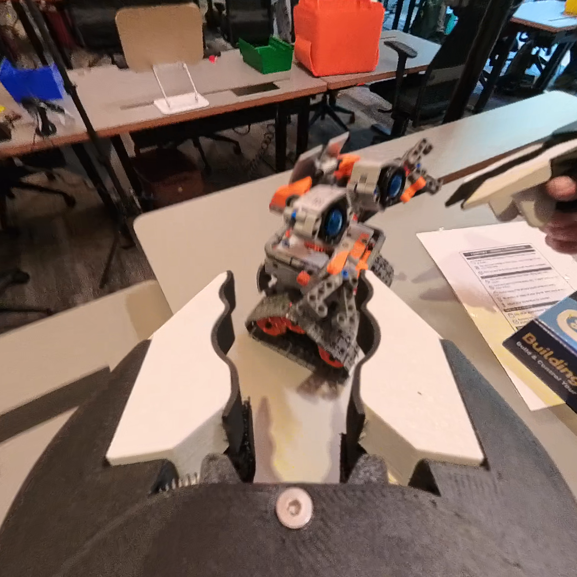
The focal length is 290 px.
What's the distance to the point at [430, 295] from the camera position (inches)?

About 15.4 inches.

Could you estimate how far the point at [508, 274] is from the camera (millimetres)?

About 414 millimetres.

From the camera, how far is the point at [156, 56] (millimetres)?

About 1361 millimetres.

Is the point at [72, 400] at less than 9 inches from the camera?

No.

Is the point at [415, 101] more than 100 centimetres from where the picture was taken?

Yes.

